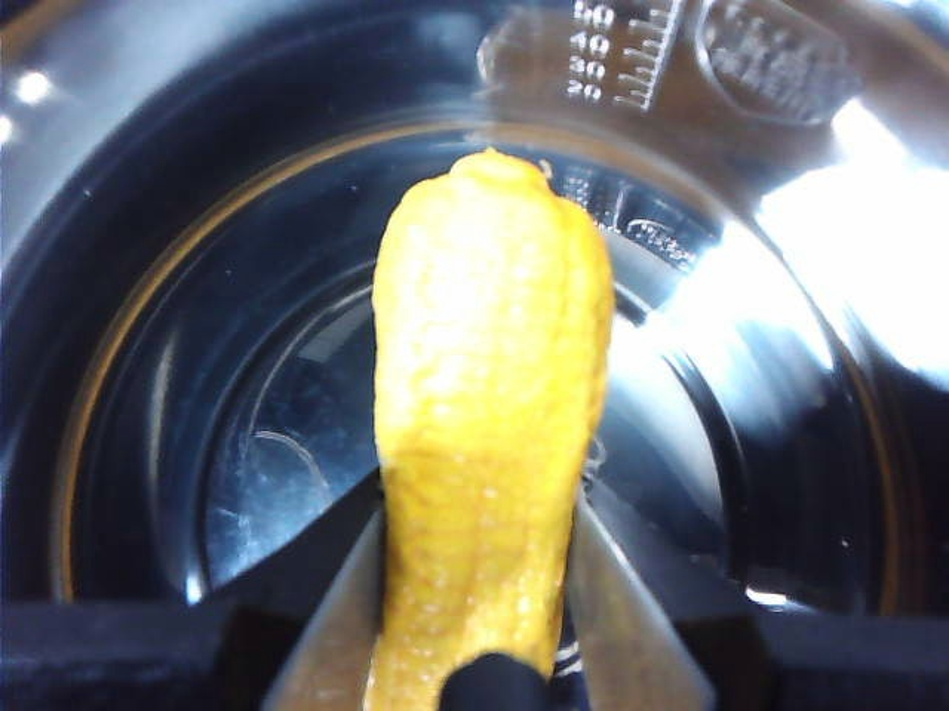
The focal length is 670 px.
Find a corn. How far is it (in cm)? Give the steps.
Pixel: (482, 445)
Edge pixels: (375, 428), (593, 433)
Size in the image = √((593 − 375)² + (433 − 428)²) = 218 px
Actual size ≈ 3.4 cm
Distance from the camera = focal length × actual size / size in the image = 670 × 3.4 / 218 = 10.4 cm
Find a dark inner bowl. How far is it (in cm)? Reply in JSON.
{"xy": [193, 384], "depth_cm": 16.4}
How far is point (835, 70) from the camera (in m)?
0.096
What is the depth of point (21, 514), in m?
0.138
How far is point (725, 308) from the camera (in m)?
0.150
